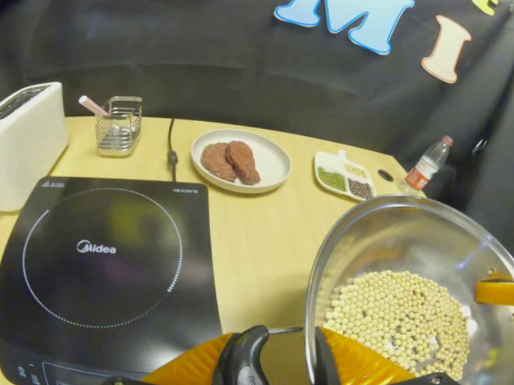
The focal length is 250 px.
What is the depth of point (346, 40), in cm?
50.2
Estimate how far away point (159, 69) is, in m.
0.459
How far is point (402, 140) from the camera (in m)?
0.835
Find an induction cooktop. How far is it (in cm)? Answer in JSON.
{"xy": [104, 306], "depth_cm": 20.0}
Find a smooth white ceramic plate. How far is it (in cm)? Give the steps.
Location: (274, 165)
Edge pixels: (190, 148), (290, 173)
Span in pixels = sqrt((290 - 190)^2 + (173 - 148)^2) = 103 px
True span ≈ 22.2 cm
Depth = focal length * true span / span in pixels = 250 * 22.2 / 103 = 53.9 cm
